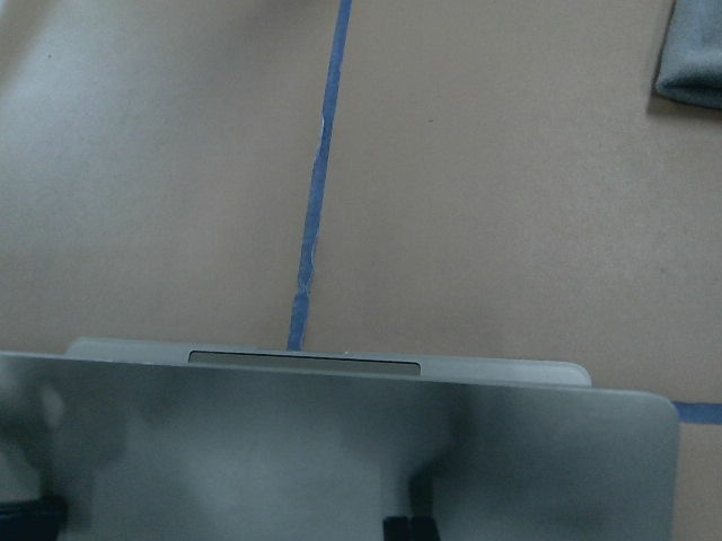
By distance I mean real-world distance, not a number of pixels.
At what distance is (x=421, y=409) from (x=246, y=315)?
0.550 ft

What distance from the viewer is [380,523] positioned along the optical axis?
18.2cm

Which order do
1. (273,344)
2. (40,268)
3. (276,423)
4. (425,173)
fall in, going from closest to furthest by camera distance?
(276,423) < (273,344) < (425,173) < (40,268)

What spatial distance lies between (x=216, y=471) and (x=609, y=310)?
0.21 metres

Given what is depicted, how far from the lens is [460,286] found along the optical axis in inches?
11.90

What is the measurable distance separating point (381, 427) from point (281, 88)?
29.7 cm

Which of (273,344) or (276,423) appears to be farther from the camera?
(273,344)

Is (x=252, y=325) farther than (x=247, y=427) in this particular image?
Yes

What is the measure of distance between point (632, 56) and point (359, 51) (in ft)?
0.63

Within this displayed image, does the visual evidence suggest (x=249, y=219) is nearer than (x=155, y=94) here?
Yes

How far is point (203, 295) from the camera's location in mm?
335

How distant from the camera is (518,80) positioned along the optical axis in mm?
357

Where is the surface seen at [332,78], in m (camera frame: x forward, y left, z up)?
(0.393, 0.023, 0.144)

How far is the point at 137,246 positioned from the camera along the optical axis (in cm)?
36.3

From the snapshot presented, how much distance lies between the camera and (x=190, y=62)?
433 millimetres

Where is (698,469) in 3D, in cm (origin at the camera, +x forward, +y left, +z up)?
(24.0, -15.6, -9.3)

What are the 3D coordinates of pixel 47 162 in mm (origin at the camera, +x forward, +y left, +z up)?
(417, 252, 85)

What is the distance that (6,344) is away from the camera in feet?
1.15

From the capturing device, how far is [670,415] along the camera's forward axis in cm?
17.7

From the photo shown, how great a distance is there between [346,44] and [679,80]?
0.23 metres

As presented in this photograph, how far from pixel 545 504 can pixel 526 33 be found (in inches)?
12.68

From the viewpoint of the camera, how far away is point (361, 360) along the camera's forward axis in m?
0.29

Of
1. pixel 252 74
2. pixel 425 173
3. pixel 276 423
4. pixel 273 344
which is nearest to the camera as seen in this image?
pixel 276 423
